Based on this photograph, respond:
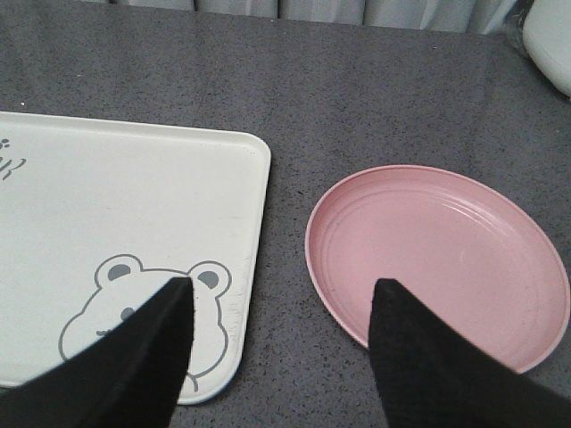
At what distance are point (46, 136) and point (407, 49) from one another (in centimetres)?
47.0

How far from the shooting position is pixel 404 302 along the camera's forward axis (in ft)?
0.334

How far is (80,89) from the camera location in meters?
0.520

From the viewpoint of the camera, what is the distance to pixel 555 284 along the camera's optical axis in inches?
13.13

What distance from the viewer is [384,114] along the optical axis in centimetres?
51.4

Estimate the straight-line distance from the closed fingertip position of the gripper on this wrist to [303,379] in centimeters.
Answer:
20.2

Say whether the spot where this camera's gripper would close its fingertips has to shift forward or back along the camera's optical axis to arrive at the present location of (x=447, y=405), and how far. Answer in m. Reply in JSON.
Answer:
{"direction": "back", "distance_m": 0.049}

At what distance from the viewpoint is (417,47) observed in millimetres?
630

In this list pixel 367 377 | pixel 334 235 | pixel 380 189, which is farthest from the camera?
pixel 380 189

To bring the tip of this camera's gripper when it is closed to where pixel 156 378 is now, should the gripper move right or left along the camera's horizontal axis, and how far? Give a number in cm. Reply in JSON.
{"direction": "left", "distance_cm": 2.5}

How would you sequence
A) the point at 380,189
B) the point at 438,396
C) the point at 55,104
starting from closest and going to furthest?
the point at 438,396, the point at 380,189, the point at 55,104

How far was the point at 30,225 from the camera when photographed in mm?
376

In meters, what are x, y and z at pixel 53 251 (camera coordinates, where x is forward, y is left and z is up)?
(0.359, 0.185, -0.040)

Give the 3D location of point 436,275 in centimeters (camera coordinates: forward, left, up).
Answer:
(35.6, -12.1, -5.9)

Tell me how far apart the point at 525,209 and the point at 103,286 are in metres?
0.376

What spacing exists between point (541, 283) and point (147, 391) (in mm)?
341

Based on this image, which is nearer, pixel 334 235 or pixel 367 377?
pixel 367 377

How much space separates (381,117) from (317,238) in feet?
0.701

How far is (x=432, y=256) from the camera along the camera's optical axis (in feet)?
1.208

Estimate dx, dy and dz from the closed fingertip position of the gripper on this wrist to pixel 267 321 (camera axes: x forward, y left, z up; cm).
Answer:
(20.7, 1.3, -5.9)

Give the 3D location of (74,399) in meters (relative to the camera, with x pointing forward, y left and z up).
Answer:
(0.064, 0.030, -0.028)

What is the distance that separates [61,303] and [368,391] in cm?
22.8

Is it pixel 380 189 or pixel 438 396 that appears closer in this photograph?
pixel 438 396

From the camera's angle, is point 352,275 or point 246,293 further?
point 352,275

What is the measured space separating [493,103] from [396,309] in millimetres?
516

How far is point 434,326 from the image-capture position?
9.1 centimetres

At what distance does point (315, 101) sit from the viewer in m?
0.527
